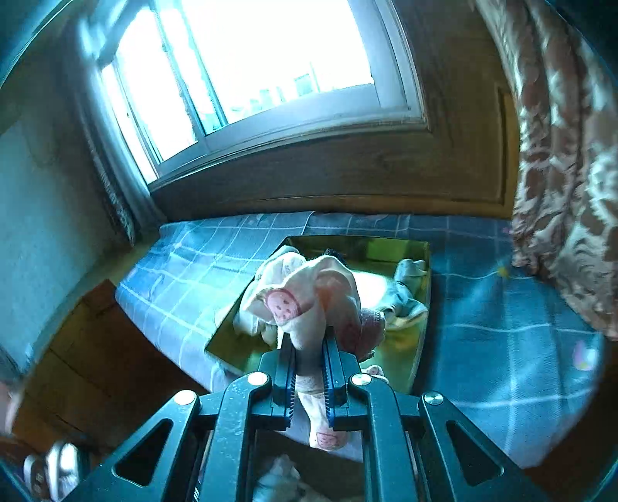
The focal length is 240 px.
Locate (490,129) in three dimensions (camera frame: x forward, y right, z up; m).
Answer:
(0.276, 0.324, 0.250)

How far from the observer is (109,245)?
3.702ft

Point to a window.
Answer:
(270, 58)

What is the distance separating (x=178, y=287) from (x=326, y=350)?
1.926 ft

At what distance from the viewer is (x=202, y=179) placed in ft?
2.470

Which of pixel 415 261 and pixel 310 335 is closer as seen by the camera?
pixel 310 335

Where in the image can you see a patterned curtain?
[572, 193]

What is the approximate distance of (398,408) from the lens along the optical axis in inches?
2.51

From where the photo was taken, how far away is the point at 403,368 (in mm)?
269

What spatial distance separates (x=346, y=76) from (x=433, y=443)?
628 mm

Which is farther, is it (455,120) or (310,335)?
(455,120)

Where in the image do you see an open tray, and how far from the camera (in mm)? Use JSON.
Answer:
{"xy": [400, 357], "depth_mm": 281}

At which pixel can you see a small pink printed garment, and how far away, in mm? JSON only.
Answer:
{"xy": [305, 305], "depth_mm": 105}

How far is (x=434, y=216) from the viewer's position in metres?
0.462

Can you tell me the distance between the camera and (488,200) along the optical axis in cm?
36.8

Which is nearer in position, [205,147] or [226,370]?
[226,370]

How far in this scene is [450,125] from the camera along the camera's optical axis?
0.316m

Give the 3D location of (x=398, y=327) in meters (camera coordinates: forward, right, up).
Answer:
(0.291, 0.117, -0.075)

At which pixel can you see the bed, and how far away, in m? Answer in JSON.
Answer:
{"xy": [502, 348], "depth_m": 0.233}

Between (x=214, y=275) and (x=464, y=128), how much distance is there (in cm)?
63.5

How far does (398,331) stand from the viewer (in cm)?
30.0

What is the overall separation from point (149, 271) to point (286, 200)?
1.768ft
